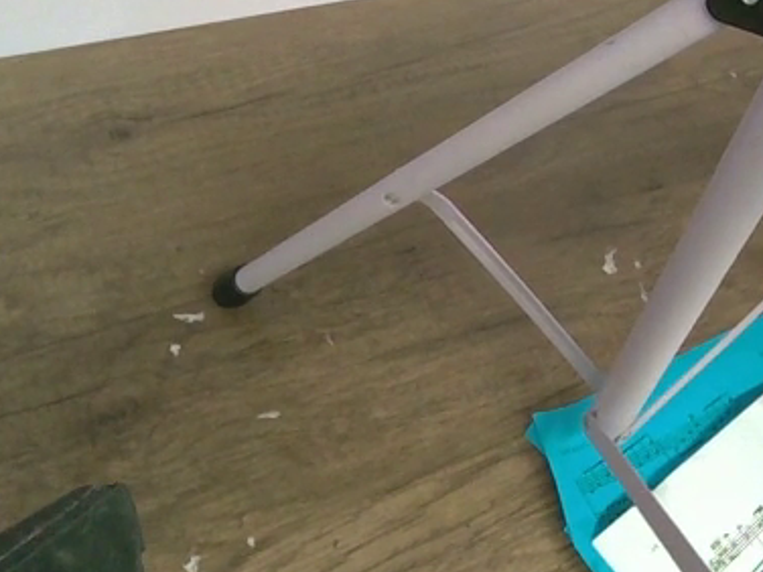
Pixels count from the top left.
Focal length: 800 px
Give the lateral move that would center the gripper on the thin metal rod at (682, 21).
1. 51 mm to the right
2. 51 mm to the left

1. 51 mm to the right

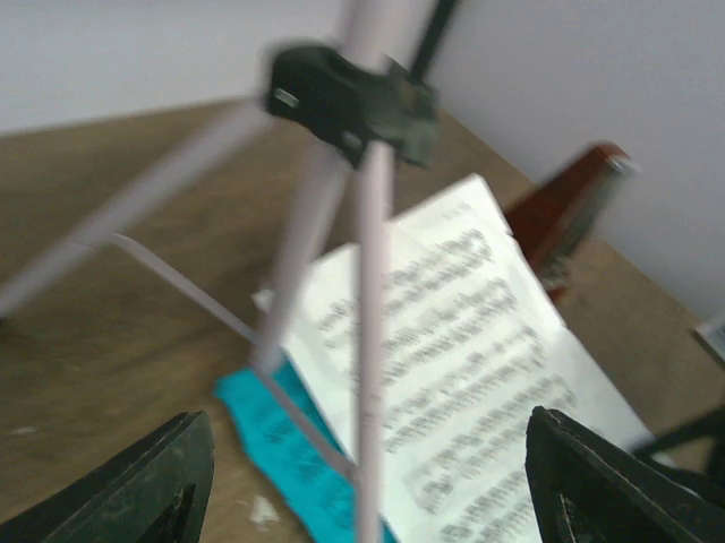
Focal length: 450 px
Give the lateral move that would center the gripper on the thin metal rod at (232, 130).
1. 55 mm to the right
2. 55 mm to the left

2. 55 mm to the left

